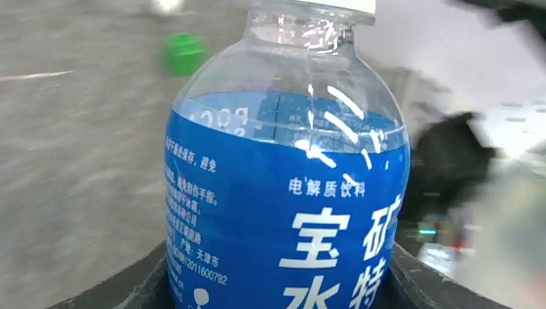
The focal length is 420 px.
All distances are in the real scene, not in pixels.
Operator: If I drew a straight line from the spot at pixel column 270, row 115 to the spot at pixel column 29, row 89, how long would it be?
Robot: 44.0 cm
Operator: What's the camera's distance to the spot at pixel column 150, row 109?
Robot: 48.3 cm
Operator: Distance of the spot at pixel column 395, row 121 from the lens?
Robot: 9.1 cm
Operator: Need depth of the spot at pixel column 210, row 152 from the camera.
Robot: 7.8 cm
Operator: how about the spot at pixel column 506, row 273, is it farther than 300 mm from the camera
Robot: yes
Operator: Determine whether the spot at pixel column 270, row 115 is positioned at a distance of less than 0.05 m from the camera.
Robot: no
